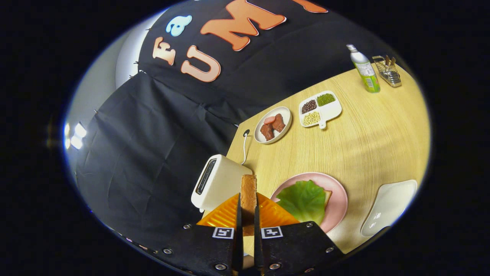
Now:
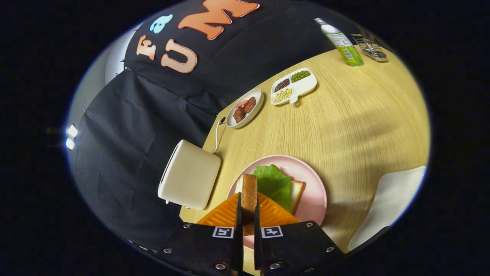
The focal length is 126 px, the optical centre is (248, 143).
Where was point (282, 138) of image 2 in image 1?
[312, 157]
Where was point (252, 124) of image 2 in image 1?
[281, 141]
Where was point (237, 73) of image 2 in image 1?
[260, 87]
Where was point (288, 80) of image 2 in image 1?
[314, 102]
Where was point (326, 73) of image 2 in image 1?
[348, 98]
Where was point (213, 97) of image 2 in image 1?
[231, 107]
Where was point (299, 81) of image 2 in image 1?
[326, 106]
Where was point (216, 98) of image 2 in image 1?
[235, 108]
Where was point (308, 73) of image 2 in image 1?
[333, 97]
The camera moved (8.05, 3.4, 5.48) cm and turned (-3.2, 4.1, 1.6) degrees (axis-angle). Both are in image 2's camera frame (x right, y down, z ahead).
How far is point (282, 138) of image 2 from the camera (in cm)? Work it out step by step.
Same point in image 1: (312, 157)
Lens distortion: too large to triangulate
Estimated depth ~ 27.2 cm
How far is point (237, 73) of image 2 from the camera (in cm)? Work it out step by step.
Same point in image 1: (260, 87)
Lens distortion: too large to triangulate
Estimated depth ~ 65.2 cm
